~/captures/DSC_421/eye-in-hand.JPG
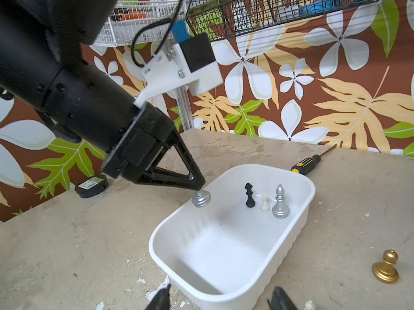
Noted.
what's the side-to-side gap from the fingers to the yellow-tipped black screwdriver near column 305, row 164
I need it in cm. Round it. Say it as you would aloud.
Right eighteen centimetres
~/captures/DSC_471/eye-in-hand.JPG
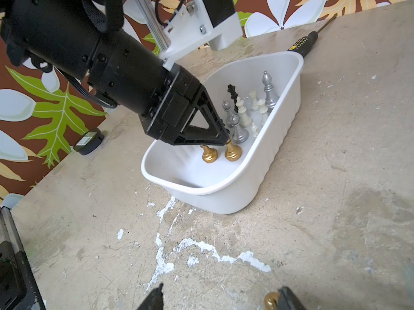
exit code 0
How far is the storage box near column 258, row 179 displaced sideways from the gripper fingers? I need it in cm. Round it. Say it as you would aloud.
Right four centimetres
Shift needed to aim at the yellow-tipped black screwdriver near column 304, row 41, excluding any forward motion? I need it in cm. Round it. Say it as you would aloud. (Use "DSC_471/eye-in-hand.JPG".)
Right sixteen centimetres / up thirteen centimetres
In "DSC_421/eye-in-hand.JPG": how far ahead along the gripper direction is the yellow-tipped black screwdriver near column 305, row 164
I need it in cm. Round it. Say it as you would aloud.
Thirty-five centimetres
